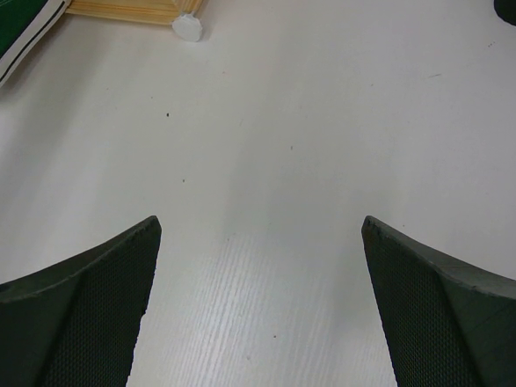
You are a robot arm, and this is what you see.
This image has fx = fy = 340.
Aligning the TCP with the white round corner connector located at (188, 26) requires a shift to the left.
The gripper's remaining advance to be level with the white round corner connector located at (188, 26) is 0.323m.
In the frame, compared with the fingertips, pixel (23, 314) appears lower.
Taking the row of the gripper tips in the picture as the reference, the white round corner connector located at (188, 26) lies above it.
